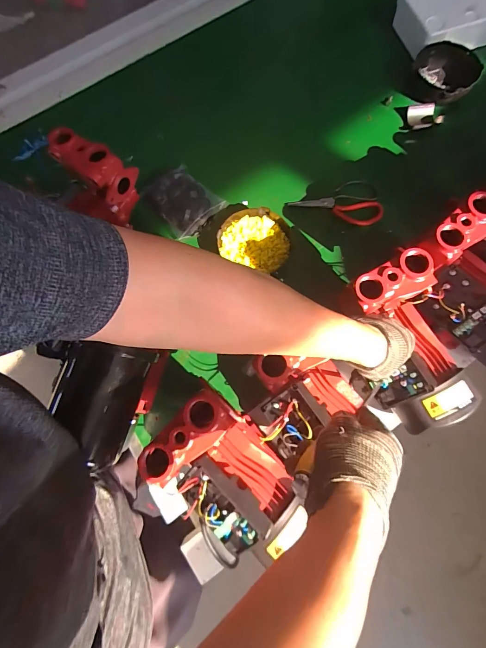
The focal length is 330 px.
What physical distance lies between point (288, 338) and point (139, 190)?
0.558 metres

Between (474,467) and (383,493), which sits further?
(474,467)

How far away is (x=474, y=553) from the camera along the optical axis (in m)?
1.148

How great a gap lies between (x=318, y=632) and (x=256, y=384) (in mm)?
404

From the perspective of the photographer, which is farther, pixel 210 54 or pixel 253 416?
pixel 210 54

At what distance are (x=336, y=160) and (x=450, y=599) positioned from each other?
1.351 metres

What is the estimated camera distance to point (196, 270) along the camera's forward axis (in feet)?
0.826

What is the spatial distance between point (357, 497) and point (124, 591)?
351mm

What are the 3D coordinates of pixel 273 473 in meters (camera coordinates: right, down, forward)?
(0.044, 0.205, 0.491)

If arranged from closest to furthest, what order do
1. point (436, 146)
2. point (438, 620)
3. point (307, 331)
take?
point (307, 331)
point (436, 146)
point (438, 620)

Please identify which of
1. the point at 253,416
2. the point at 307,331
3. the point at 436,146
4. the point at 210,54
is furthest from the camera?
the point at 210,54

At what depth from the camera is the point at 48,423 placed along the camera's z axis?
292mm

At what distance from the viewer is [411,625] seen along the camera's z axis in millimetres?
1132

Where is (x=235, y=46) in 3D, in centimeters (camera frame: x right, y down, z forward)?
(-1.9, -77.9, 83.0)

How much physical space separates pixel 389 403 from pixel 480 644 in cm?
116.8

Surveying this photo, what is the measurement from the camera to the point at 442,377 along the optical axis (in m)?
0.480

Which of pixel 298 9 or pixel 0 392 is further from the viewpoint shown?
pixel 298 9

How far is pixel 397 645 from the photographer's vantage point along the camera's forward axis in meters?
1.141

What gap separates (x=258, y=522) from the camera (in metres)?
0.447

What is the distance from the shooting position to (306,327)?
12.43 inches

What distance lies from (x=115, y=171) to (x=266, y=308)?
15.56 inches

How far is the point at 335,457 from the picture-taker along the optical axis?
28.1cm

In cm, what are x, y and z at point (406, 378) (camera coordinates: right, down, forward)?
(23.5, 7.2, 47.7)
